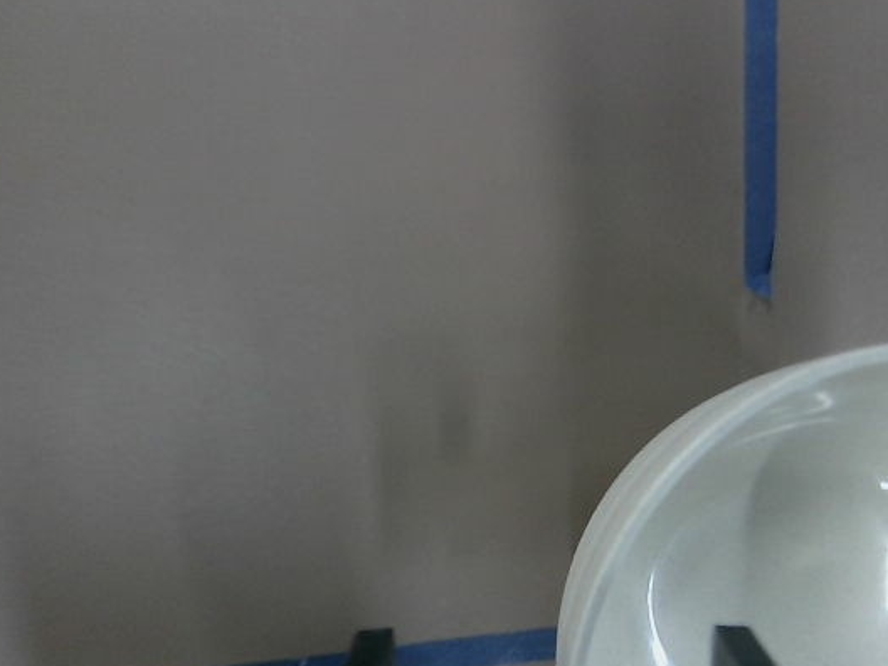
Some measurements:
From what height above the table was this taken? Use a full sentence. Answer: The lens's height over the table is 21.2 cm.
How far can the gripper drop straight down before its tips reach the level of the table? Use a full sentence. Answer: To bring its tips level with the table, the hand must descend 6.3 cm.
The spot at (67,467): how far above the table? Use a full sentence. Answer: Measured up from the table, the spot at (67,467) is at 0.0 cm.
